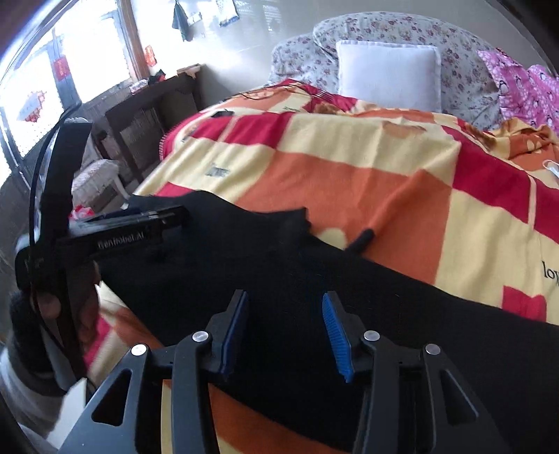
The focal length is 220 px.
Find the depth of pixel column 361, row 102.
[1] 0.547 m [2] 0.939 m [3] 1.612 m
1
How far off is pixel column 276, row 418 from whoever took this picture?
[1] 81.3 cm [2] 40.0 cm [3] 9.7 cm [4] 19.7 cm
3
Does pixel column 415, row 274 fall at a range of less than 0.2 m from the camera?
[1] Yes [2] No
1
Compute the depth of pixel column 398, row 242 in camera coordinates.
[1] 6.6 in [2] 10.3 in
1
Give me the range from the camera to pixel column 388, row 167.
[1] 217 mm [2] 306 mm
1
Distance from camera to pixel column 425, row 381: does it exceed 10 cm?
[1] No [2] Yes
1
